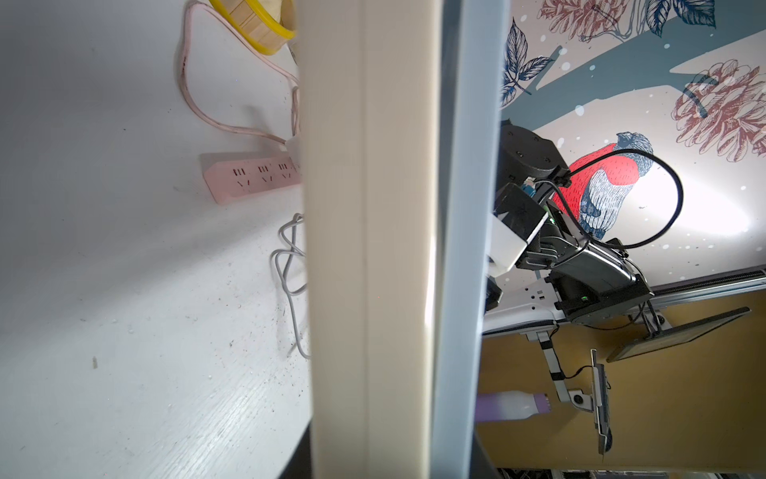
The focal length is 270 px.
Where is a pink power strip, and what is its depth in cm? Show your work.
Pixel: (249, 176)
Endpoints: (247, 160), (256, 193)
Span in pixels = √((256 − 247)² + (193 − 160)²) = 34 px
Real span ≈ 4.4 cm
Distance from the camera = focal length × real span / span in pixels = 270 × 4.4 / 34 = 34.9 cm
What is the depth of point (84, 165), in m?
0.233
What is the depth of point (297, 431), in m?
0.337
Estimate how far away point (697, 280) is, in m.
0.709
